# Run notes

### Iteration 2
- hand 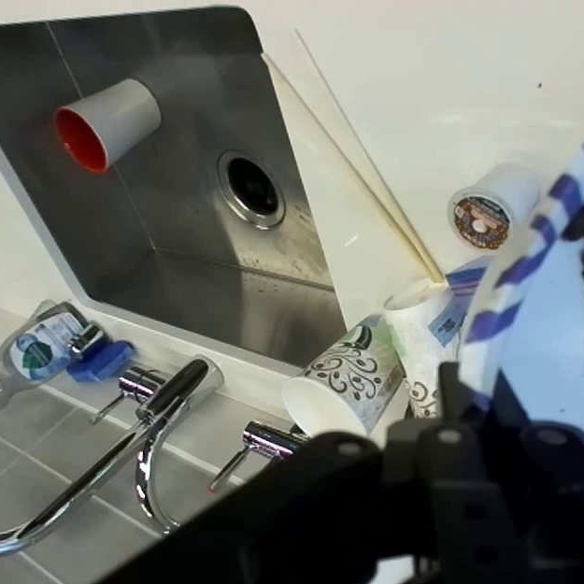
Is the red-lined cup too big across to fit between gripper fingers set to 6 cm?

yes


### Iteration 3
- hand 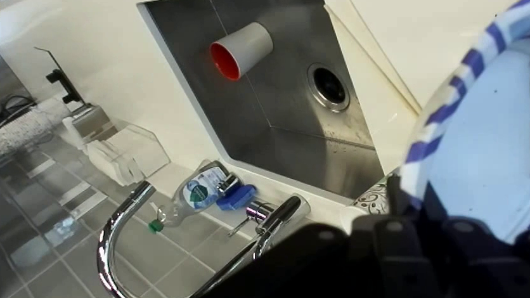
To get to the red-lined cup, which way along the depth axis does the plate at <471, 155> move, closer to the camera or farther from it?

farther

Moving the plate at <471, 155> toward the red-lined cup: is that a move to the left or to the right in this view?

left

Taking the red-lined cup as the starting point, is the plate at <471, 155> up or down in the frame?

down

